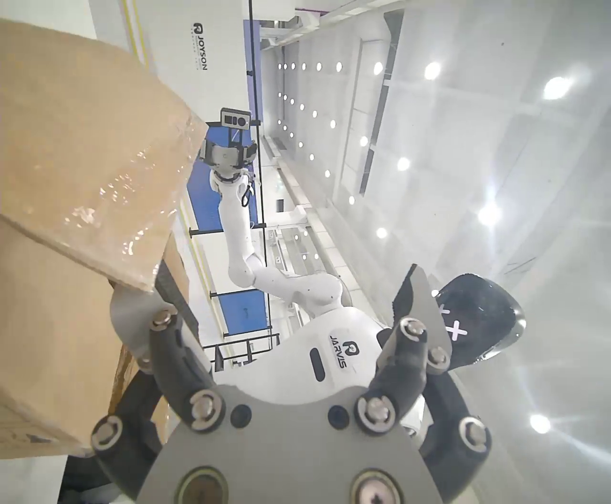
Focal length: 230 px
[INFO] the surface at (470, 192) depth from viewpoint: 160.4 inches
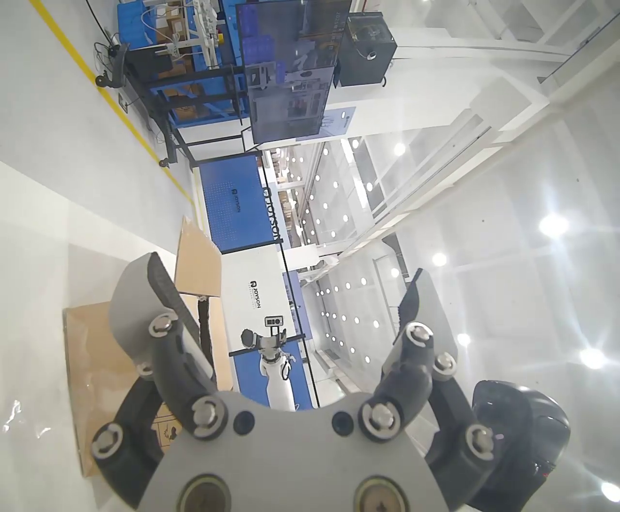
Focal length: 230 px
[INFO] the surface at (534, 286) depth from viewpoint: 147.7 inches
